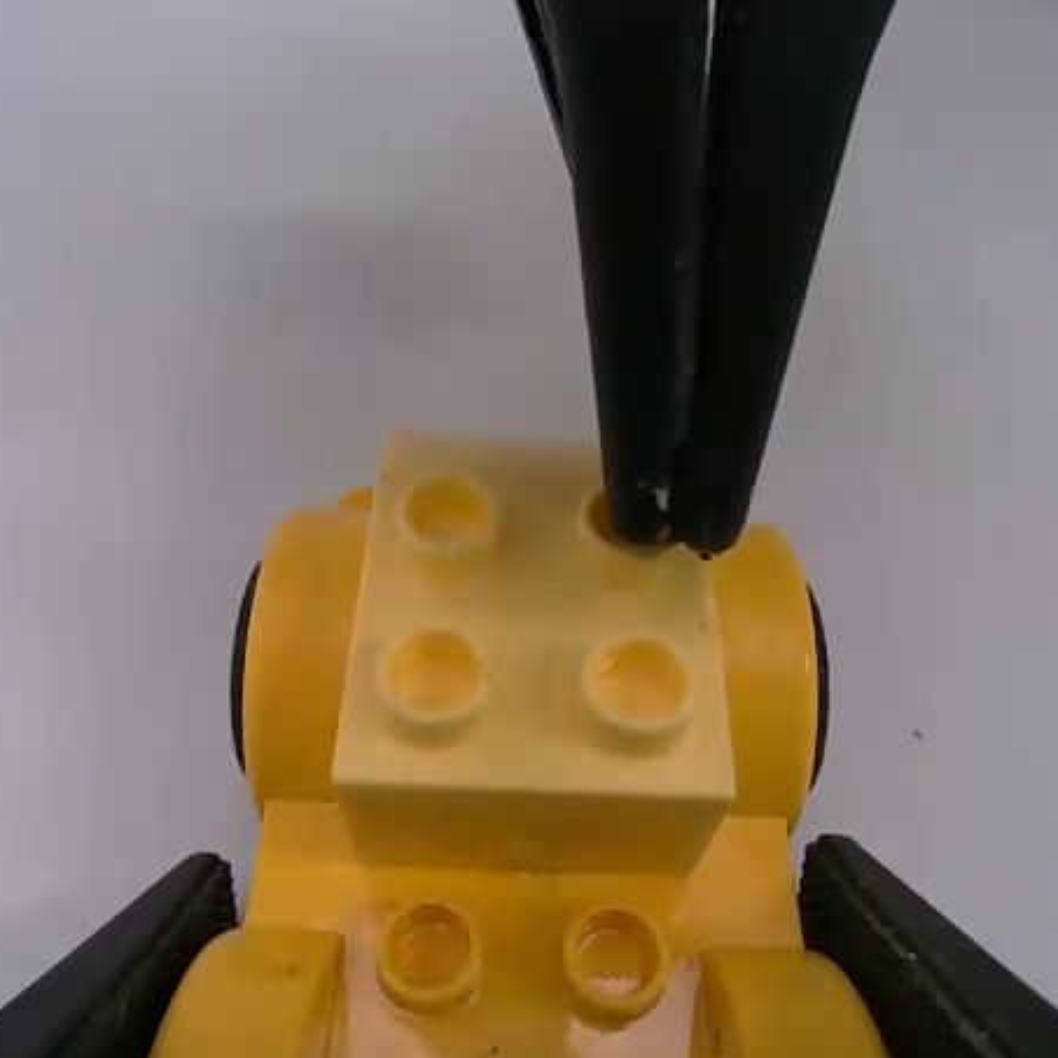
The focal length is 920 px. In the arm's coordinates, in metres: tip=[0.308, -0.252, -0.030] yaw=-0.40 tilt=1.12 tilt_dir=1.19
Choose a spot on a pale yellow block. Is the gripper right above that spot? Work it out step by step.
Pale yellow block: pixel (536, 783)
Spot straight below the gripper: (512, 900)
Error right in the picture ≈ 0.003 m
Error up in the picture ≈ -0.002 m
Picture right, in the arm's axes = (cos(yaw), sin(yaw)) = (cos(-0.40), sin(-0.40)) = (0.921, -0.389)
Picture up, in the arm's axes = (-sin(yaw), cos(yaw)) = (0.389, 0.921)
Move = error right × picture right + error up × picture up = 0.003 × (0.921, -0.389) + (-0.002) × (0.389, 0.921) = (0.002, -0.003) m
Goal = tip + move = (0.308, -0.252) + (0.002, -0.003) = (0.310, -0.255) m
Length of the move = √(0.002² + (-0.003)²) = 0.004 m
Lined up (within 0.02 m)? 0.004 < 0.02, so yes
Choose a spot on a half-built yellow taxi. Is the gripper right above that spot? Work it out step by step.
Half-built yellow taxi: pixel (302, 680)
Spot straight below the gripper: (512, 900)
Error right in the picture ≈ -0.018 m
Error up in the picture ≈ 0.013 m
Picture right, in the arm's axes = (cos(yaw), sin(yaw)) = (cos(-0.40), sin(-0.40)) = (0.921, -0.389)
Picture up, in the arm's axes = (-sin(yaw), cos(yaw)) = (0.389, 0.921)
Move = error right × picture right + error up × picture up = -0.018 × (0.921, -0.389) + 0.013 × (0.389, 0.921) = (-0.012, 0.019) m
Goal = tip + move = (0.308, -0.252) + (-0.012, 0.019) = (0.296, -0.233) m
Length of the move = √((-0.012)² + 0.019²) = 0.022 m
Lined up (within 0.02 m)? 0.022 ≥ 0.02, so no
